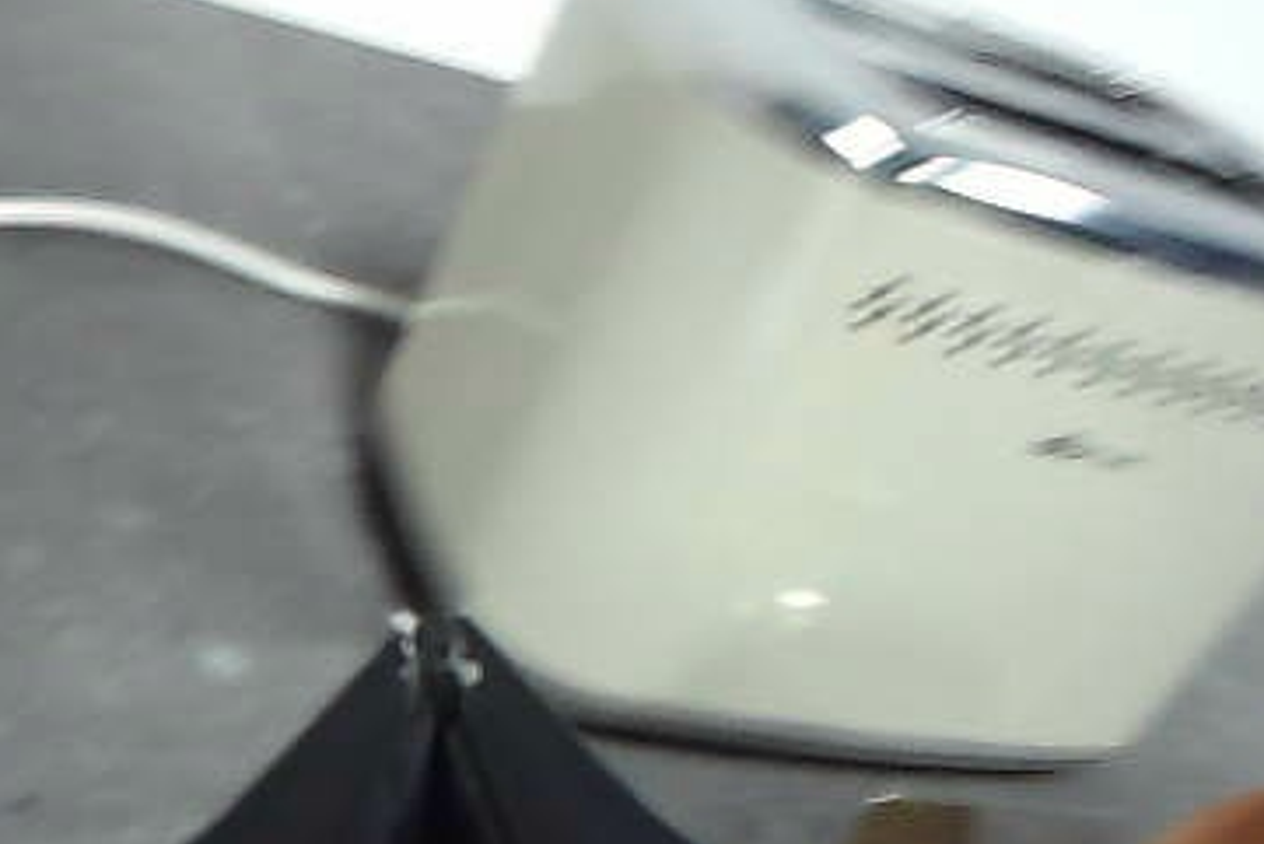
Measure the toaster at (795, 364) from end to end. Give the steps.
Real span ~ 24.7 cm
Edge pixels: (463, 198), (1252, 593)
Span in pixels = sqrt((1252 - 463)**2 + (593 - 198)**2) = 882 px
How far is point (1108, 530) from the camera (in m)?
0.411
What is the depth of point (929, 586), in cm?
40.5
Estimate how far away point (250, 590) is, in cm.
42.2
